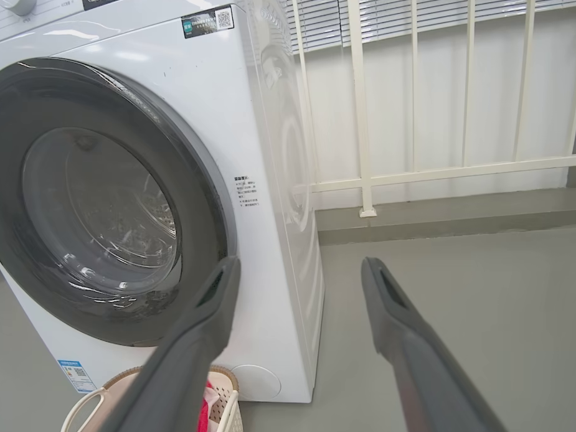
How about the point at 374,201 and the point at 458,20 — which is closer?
the point at 458,20

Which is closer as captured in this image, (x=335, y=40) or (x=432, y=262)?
(x=432, y=262)

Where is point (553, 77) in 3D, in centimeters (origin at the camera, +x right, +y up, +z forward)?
(107.9, 56.5, 123.4)

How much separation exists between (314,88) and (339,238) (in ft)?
2.239

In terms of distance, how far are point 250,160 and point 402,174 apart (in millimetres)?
1106

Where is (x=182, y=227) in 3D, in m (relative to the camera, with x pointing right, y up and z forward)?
(-0.168, -0.019, 0.481)

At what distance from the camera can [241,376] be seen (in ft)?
2.038

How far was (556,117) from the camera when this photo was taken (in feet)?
4.189

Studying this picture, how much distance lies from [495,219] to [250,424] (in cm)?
120.0

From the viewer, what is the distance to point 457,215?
1311mm

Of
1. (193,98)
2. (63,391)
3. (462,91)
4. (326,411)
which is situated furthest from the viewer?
(462,91)

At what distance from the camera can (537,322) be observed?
2.514 ft

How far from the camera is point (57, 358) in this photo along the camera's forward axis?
0.713 m

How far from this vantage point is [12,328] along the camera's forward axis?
1.172 m

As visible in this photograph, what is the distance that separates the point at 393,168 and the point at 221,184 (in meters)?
1.188

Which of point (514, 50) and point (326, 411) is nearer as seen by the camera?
point (326, 411)

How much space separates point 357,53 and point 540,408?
1.249m

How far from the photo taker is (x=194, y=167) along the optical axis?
1.387 feet

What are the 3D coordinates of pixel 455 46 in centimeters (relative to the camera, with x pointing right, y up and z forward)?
(67.8, 68.6, 126.8)

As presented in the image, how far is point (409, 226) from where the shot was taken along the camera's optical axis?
131.8 centimetres

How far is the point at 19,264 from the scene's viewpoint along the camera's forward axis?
1.887 ft

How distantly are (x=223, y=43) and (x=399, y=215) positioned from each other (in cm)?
118.1

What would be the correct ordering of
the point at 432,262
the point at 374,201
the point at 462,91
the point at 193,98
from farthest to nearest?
the point at 374,201, the point at 462,91, the point at 432,262, the point at 193,98
